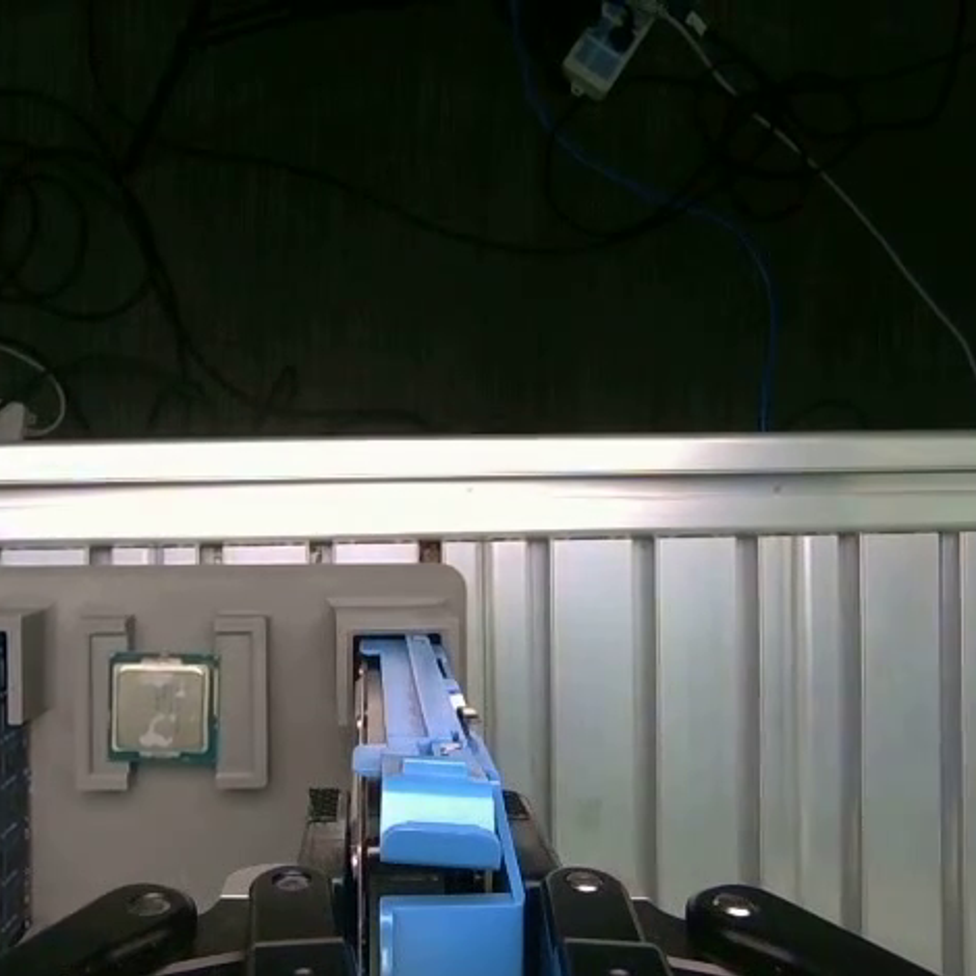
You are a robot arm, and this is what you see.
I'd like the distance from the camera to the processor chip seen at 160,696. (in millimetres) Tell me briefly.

The processor chip seen at 160,696 appears at a camera distance of 279 mm.

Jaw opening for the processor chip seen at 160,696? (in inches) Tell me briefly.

The processor chip seen at 160,696 is roughly 1.4 in across.

